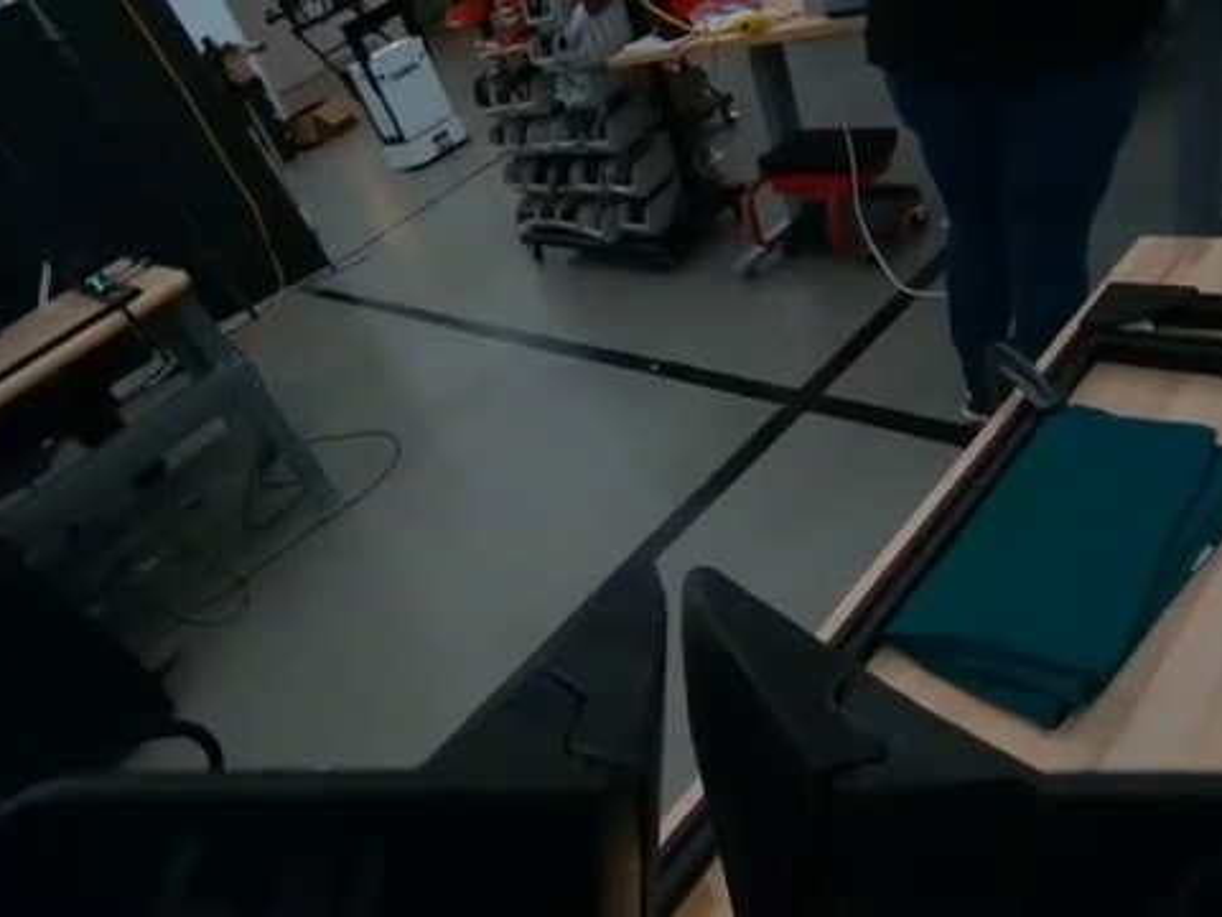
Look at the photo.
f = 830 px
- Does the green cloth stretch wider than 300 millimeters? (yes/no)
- No.
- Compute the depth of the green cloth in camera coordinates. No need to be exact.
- Depth: 525 millimeters.
